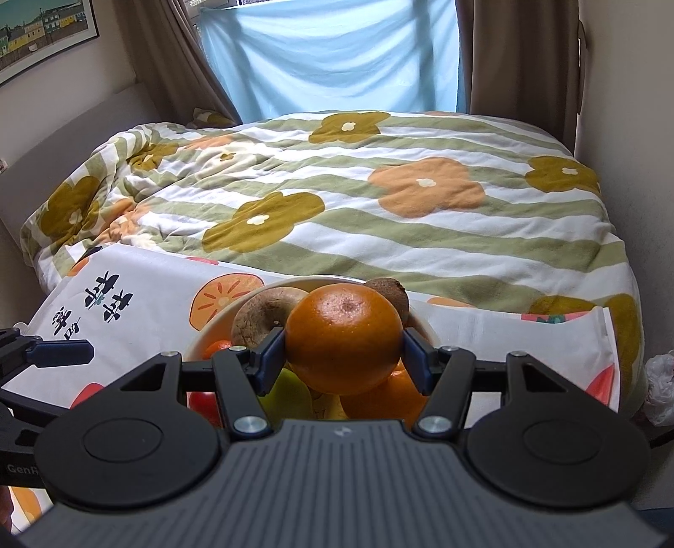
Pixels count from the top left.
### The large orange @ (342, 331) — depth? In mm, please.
119 millimeters

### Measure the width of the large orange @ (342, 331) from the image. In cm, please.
4.8 centimeters

